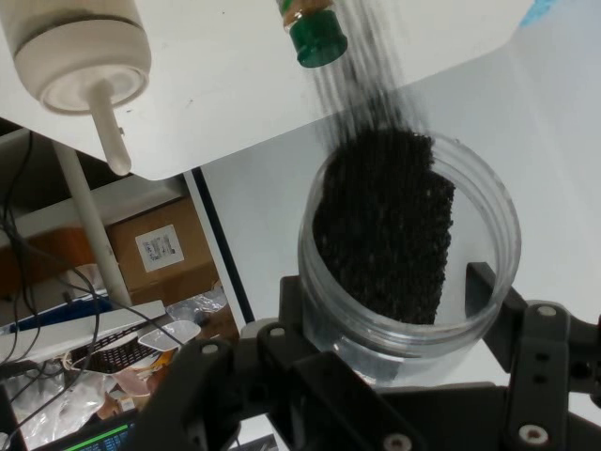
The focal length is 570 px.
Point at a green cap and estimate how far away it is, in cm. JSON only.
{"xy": [320, 41], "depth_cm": 37.1}
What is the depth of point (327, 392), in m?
0.108
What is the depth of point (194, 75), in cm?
58.7
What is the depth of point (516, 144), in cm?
105.0
